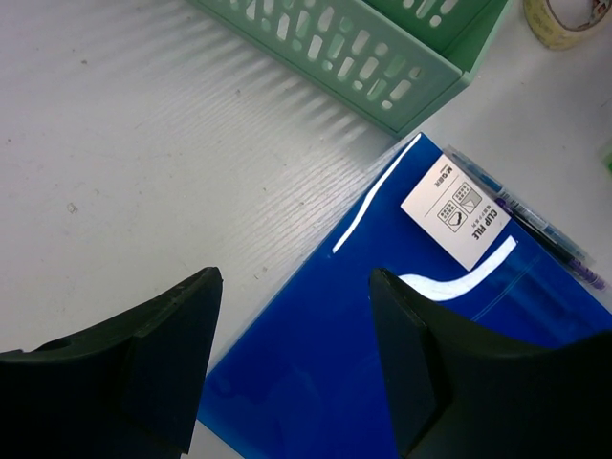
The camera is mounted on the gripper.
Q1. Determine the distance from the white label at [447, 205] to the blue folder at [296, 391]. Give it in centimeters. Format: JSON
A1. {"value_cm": 16.3}

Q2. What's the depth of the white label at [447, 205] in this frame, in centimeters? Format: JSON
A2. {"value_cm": 26.3}

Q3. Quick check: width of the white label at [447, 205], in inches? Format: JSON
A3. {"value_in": 2.7}

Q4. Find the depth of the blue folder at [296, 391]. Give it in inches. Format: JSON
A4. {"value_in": 9.5}

